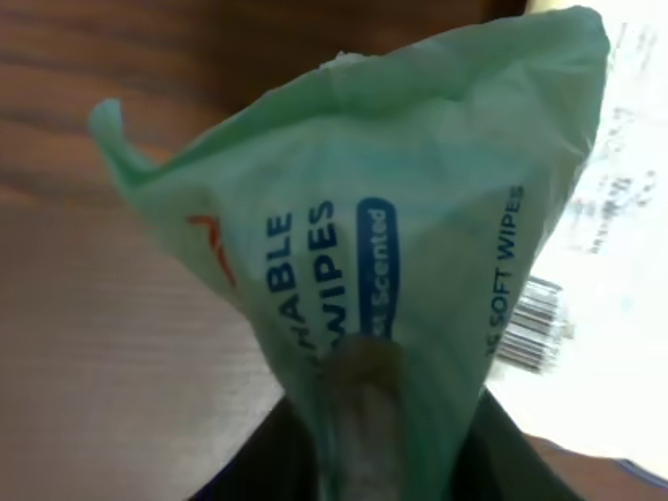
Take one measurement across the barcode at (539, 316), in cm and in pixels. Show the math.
Real span ≈ 2.3 cm
Endpoints: (521, 367), (553, 282)
Apparent span = √((553 − 521)² + (367 − 282)²) = 91 px
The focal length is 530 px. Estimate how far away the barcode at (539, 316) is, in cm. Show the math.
Distance from the camera = focal length × real span / apparent span = 530 × 2.3 / 91 = 13.4 cm
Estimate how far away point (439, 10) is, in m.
0.156
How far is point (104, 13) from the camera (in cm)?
13.9
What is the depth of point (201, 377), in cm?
16.0
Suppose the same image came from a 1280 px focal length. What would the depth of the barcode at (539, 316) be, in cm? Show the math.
Distance from the camera = focal length × real span / apparent span = 1280 × 2.3 / 91 = 32.4 cm
